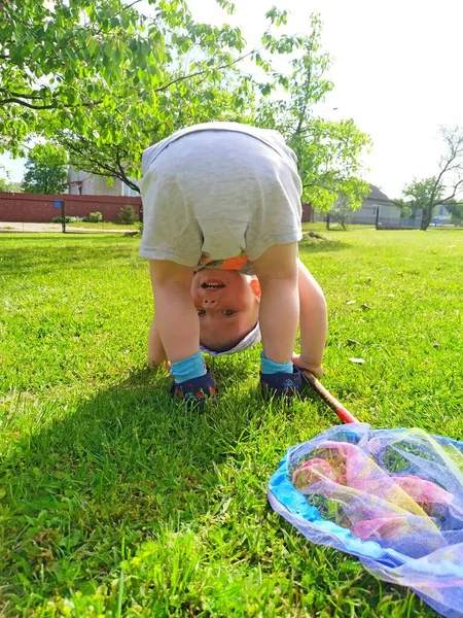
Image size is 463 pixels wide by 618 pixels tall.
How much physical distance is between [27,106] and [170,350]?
7.35 meters

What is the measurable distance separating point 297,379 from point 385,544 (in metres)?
0.83

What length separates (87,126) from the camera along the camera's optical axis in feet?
22.6

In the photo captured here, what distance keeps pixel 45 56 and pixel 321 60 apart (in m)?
10.8

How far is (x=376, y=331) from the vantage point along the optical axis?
2.88 metres

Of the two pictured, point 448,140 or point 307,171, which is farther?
point 448,140

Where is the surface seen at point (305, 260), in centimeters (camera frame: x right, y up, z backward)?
(121, 80, -789)

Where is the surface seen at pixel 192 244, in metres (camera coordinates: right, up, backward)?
(-0.13, 0.21, -1.58)

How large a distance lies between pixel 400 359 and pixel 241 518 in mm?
1399

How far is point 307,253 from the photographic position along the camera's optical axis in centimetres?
960

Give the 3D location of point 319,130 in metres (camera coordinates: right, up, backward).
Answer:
(2.53, 5.14, -13.83)

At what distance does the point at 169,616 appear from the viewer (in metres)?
0.87

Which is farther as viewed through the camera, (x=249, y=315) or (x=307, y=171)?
(x=307, y=171)

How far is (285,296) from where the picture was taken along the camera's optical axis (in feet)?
5.55

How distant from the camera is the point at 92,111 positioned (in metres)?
6.88

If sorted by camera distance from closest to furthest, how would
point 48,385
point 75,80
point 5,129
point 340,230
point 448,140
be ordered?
1. point 48,385
2. point 75,80
3. point 5,129
4. point 340,230
5. point 448,140

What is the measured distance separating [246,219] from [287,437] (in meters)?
0.70

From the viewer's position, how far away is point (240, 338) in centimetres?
212

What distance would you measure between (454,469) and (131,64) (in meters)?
5.19

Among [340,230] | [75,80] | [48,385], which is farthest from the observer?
[340,230]

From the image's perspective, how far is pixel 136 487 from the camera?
1251 mm

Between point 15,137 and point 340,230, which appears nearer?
point 15,137

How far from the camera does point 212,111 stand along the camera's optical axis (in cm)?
802
